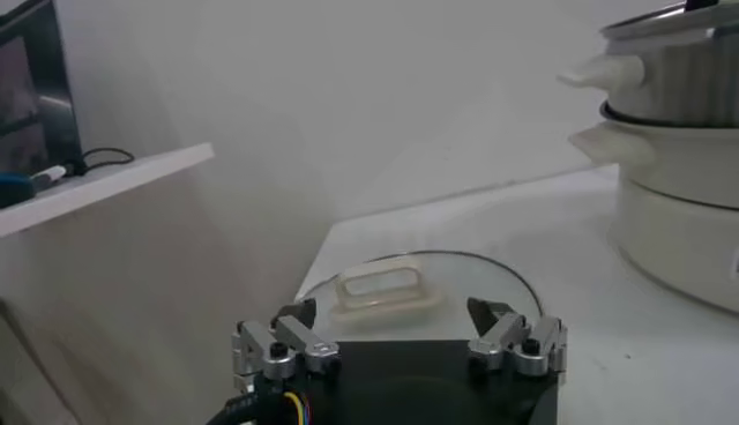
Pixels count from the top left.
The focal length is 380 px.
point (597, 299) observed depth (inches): 13.5
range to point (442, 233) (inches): 21.6
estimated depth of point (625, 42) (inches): 11.6
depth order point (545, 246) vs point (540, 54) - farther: point (540, 54)
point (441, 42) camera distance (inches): 23.0
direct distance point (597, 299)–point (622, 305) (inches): 0.8
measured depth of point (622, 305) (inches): 12.9
